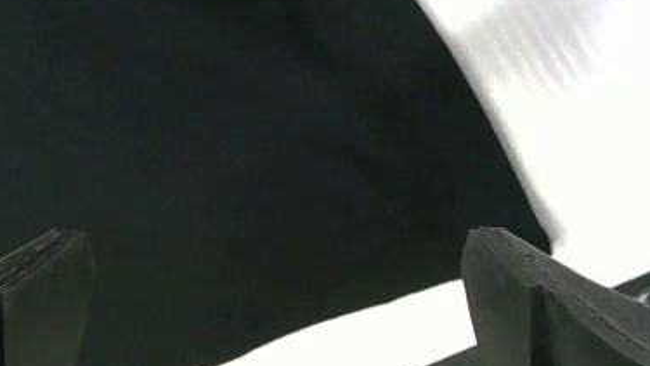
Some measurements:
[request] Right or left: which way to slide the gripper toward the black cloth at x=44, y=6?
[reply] In this image, the black cloth at x=44, y=6 sits on the gripper's left.
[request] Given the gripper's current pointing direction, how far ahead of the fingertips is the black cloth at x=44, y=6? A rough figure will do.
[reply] The axial distance from the jaws to the black cloth at x=44, y=6 is 0.13 m.
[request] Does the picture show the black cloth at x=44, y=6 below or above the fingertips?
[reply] The black cloth at x=44, y=6 appears above the fingertips in the picture.
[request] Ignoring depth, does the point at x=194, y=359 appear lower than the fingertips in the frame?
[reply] Yes.
